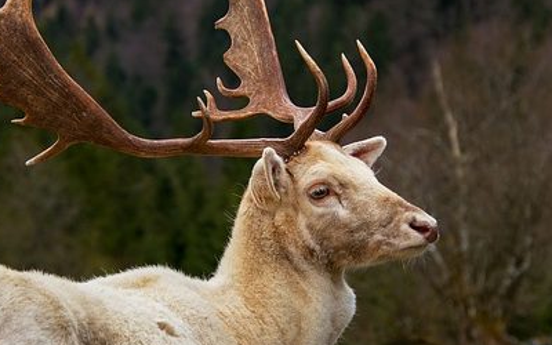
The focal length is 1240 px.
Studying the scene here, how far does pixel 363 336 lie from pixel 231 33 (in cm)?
2240

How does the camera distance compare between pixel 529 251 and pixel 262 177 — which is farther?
pixel 529 251

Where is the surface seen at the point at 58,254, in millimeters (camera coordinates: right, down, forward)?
(-6340, 2400, 36454)

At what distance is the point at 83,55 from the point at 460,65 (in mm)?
36644

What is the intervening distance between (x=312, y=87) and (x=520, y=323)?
36.2 meters

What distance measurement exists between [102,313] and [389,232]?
6.42ft

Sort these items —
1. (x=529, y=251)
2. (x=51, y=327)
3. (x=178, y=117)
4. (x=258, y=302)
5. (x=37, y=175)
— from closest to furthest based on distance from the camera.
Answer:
(x=51, y=327), (x=258, y=302), (x=529, y=251), (x=37, y=175), (x=178, y=117)

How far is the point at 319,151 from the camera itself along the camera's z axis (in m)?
7.07

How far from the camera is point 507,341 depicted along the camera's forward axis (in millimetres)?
24440

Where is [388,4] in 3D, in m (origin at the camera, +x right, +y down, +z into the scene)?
(7.15, -10.66, 78.66)

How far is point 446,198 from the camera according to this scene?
89.1 ft

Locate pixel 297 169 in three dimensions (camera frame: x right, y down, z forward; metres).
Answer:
(0.12, -0.02, 6.95)

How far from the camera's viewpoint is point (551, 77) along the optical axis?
36251mm

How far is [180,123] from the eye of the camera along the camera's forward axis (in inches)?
2648

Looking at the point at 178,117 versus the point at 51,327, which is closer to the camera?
the point at 51,327

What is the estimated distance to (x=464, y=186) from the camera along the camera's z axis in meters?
26.5

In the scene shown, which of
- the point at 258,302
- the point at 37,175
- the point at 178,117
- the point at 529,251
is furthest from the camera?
the point at 178,117

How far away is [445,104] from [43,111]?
882 inches

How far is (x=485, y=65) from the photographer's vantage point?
32.0m

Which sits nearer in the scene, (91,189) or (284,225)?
(284,225)

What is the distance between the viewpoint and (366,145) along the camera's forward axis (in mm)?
7822

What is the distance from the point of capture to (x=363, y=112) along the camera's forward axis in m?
7.71

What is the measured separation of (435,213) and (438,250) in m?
0.86
